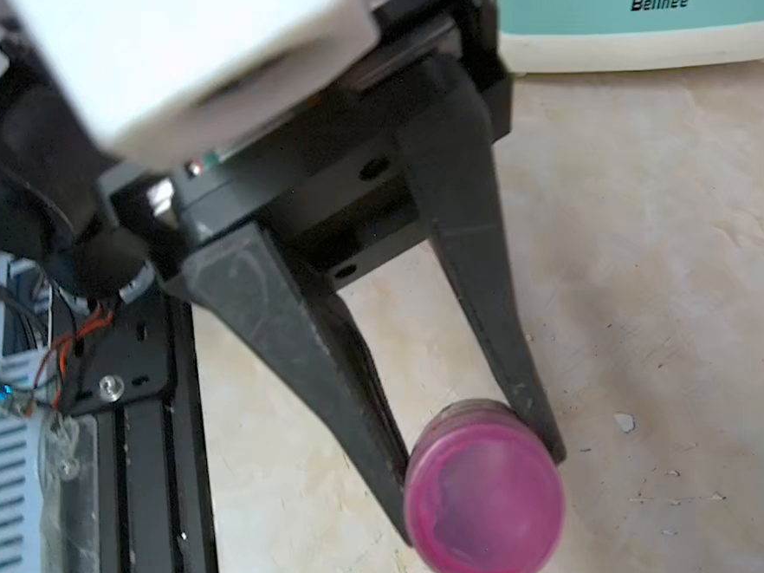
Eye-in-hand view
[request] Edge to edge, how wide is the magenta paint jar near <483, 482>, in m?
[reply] 0.034 meters
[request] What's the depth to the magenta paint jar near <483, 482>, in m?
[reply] About 0.118 meters.
